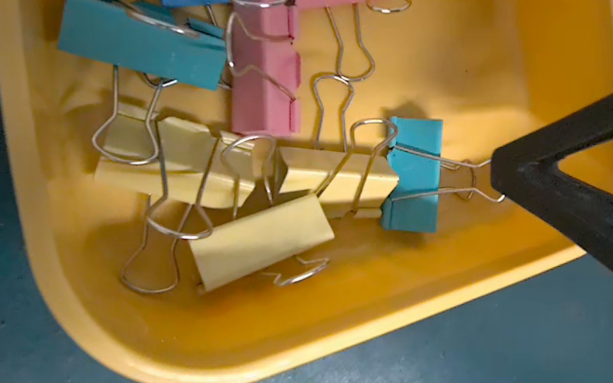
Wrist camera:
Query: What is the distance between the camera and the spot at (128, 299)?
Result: 0.198 m
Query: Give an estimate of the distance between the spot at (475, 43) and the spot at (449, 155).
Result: 0.060 m
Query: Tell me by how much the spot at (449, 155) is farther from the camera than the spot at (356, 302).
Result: 0.069 m
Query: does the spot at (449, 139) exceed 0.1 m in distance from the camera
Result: Yes
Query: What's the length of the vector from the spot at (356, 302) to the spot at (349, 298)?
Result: 0.006 m
